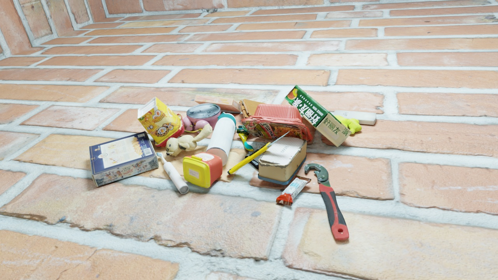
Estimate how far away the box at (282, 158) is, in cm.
94.4
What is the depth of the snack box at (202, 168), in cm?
95.5
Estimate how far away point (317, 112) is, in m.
1.06
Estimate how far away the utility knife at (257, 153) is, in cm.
93.2
